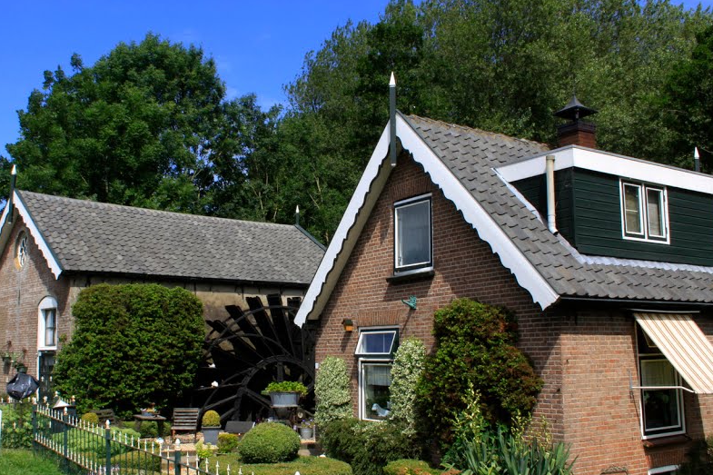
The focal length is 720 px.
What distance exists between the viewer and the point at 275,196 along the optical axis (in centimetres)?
4442

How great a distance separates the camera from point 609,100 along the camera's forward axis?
33.3 m

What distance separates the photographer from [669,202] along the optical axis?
13.1 meters

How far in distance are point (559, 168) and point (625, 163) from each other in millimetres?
1394

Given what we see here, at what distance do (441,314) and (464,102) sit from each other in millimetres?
29014

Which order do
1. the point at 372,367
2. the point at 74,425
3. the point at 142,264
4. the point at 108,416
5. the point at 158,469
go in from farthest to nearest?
the point at 142,264
the point at 108,416
the point at 372,367
the point at 74,425
the point at 158,469

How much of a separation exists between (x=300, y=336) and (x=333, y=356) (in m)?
6.99

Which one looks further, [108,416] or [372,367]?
[108,416]

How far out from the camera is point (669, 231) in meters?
13.0

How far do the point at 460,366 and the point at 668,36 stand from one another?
3592 cm

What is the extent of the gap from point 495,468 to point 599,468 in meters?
1.55

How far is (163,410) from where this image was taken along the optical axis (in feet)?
65.5

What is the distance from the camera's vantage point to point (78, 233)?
20521mm

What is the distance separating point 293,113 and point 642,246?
133 ft

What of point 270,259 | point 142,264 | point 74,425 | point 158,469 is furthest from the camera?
point 270,259

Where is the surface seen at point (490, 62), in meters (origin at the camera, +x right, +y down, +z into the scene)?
(7.05, -9.29, 38.35)

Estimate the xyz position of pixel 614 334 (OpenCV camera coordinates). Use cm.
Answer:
(383, 145, 1091)

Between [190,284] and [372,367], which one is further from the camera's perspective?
[190,284]

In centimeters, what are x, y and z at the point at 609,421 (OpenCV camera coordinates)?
(366, 267, 1062)

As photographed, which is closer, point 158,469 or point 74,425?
point 158,469

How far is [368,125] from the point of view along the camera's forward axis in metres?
39.8

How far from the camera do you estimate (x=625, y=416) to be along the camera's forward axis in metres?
10.8

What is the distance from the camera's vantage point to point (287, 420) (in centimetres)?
1820
